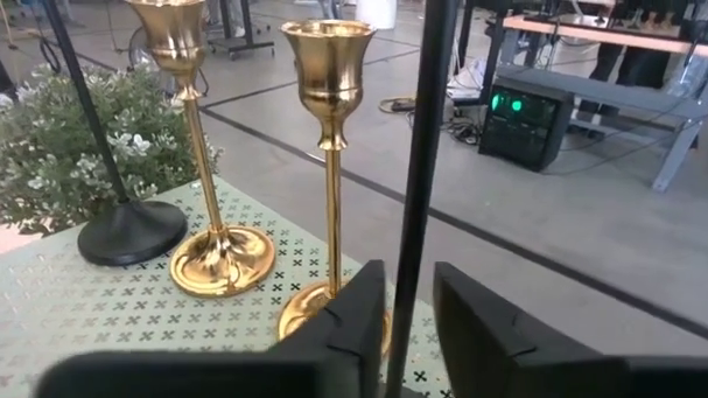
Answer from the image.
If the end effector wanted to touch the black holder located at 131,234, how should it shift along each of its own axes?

6.8 in left; 1.8 in down; 5.3 in forward

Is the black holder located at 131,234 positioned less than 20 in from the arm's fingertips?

yes

